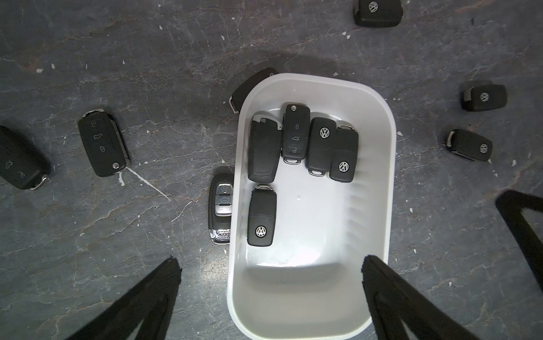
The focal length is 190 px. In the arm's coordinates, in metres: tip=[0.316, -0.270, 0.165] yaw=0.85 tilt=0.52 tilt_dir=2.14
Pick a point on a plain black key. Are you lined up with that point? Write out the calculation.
Plain black key: at (323, 125)
Spot straight below the gripper: (253, 211)
Error right in the picture ≈ 0.086 m
Error up in the picture ≈ 0.096 m
Picture right, in the arm's axes = (cos(yaw), sin(yaw)) = (cos(0.85), sin(0.85)) = (0.660, 0.751)
Picture up, in the arm's axes = (-sin(yaw), cos(yaw)) = (-0.751, 0.660)
Move = error right * picture right + error up * picture up = 0.086 * (0.660, 0.751) + 0.096 * (-0.751, 0.660) = (-0.015, 0.128) m
Goal = tip + move = (0.316, -0.270) + (-0.015, 0.128) = (0.301, -0.142) m
Distance to move = sqrt((-0.015)^2 + 0.128^2) = 0.129 m
Lined up (within 0.02 m)? 0.129 >= 0.02, so no
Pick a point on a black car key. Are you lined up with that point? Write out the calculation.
Black car key: at (99, 131)
Spot straight below the gripper: (253, 211)
Error right in the picture ≈ -0.167 m
Error up in the picture ≈ 0.085 m
Picture right, in the arm's axes = (cos(yaw), sin(yaw)) = (cos(0.85), sin(0.85)) = (0.660, 0.751)
Picture up, in the arm's axes = (-sin(yaw), cos(yaw)) = (-0.751, 0.660)
Move = error right * picture right + error up * picture up = -0.167 * (0.660, 0.751) + 0.085 * (-0.751, 0.660) = (-0.174, -0.069) m
Goal = tip + move = (0.316, -0.270) + (-0.174, -0.069) = (0.142, -0.339) m
Distance to move = sqrt((-0.174)^2 + (-0.069)^2) = 0.187 m
Lined up (within 0.02 m)? 0.187 >= 0.02, so no
